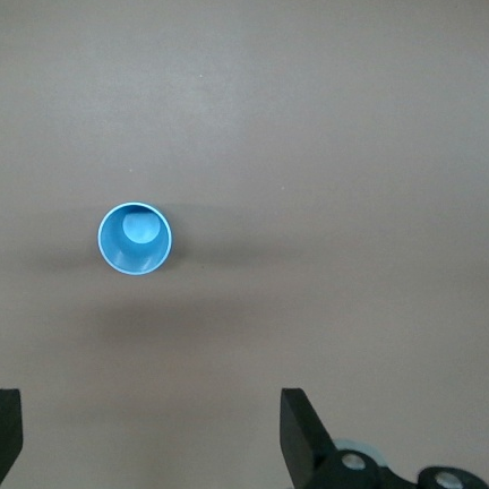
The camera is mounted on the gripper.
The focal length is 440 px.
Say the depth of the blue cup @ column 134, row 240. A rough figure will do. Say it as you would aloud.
Fifty-eight centimetres.
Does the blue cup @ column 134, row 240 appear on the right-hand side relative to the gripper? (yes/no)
No.
